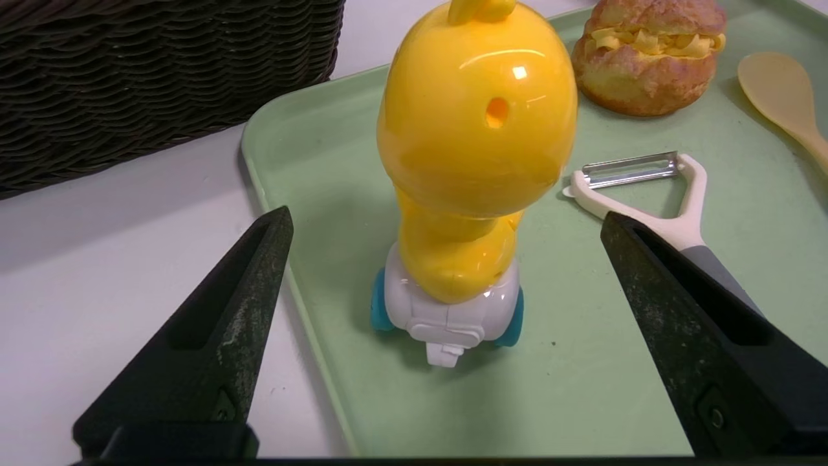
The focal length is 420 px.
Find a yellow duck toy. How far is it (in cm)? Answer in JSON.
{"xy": [479, 110], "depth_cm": 8.3}
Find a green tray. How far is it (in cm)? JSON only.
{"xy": [561, 395], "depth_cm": 15.8}
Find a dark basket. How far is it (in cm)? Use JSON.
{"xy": [133, 75], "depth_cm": 18.2}
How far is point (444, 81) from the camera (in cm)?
8.4
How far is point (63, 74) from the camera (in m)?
0.165
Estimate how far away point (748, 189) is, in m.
0.211
